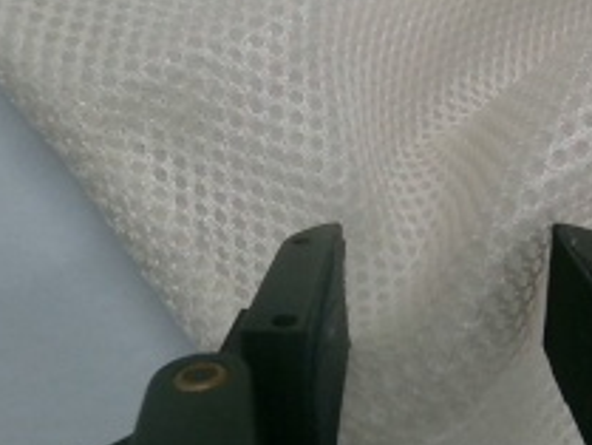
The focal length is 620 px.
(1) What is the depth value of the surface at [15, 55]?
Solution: 11.9 cm
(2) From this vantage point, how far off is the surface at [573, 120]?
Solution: 10.9 cm
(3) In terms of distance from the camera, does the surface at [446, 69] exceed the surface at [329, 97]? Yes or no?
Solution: yes
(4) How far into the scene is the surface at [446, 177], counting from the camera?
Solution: 13.8 cm
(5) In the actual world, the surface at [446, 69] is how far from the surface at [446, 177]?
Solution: 3.8 cm
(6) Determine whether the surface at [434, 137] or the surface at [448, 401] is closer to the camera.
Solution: the surface at [448, 401]
